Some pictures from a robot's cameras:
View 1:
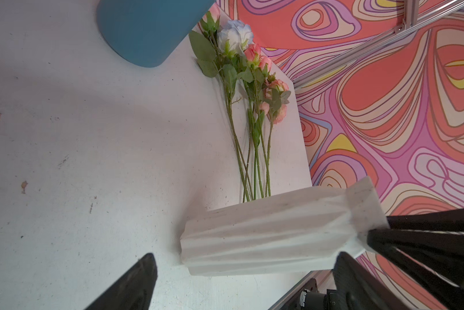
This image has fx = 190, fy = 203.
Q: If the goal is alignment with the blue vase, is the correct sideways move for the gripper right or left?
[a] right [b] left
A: b
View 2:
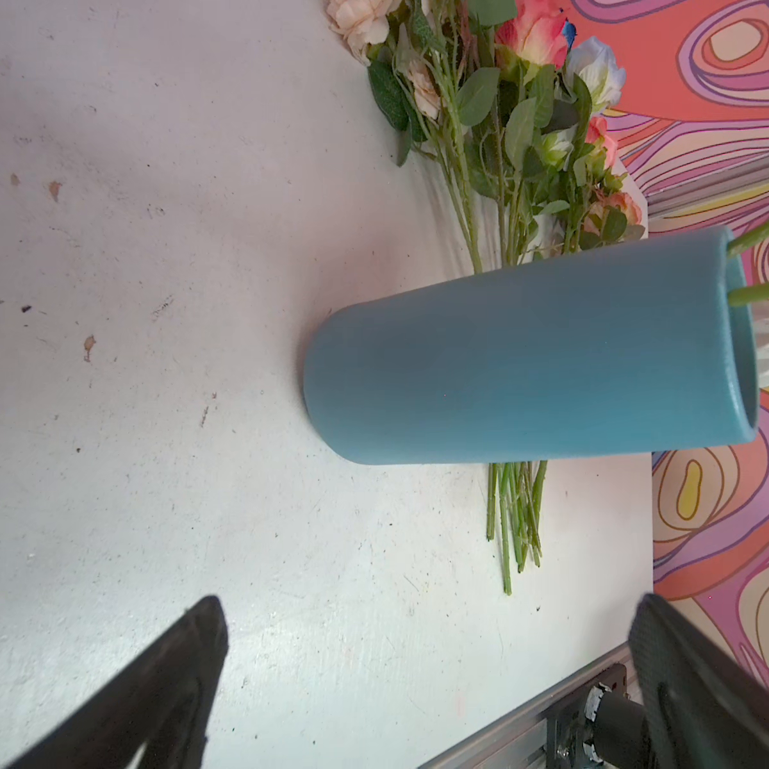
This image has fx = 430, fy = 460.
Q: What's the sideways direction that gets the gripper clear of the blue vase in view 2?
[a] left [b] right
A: a
